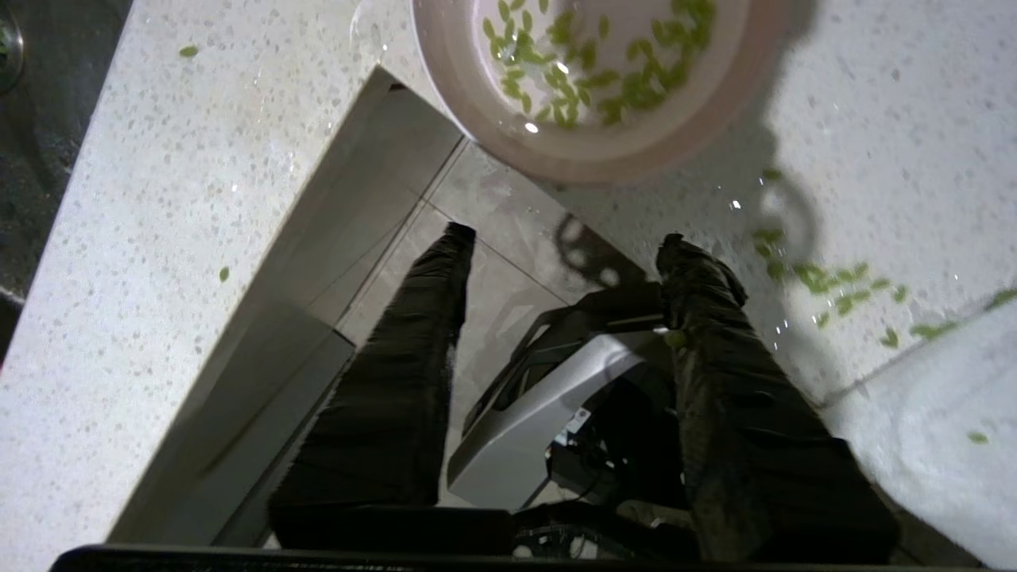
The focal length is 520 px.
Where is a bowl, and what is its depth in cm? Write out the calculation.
Position in the image: (591, 88)
Opposite edges: (436, 92), (752, 92)
Size in the image = 752 - 436 = 316 px
True size: about 14.2 cm
Depth = focal length * true size / size in the image = 520 * 14.2 / 316 = 23.4 cm
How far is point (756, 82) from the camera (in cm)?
22.5
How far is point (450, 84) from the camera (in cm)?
24.7
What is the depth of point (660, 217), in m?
0.255
